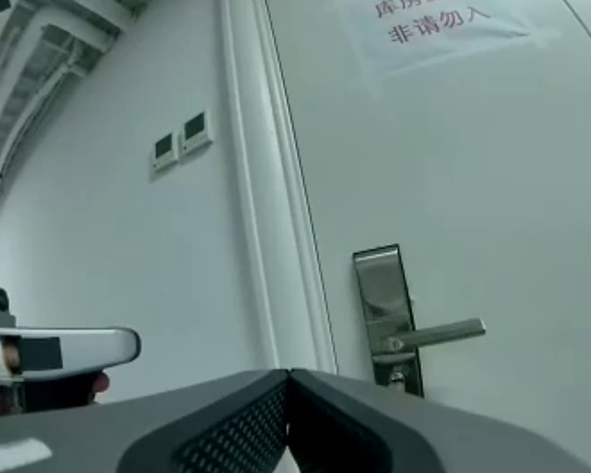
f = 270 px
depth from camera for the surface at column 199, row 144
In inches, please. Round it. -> 22 inches
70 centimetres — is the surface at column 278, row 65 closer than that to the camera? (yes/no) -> Yes
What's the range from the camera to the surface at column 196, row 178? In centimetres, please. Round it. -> 56 centimetres
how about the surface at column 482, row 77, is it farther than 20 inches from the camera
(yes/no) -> No
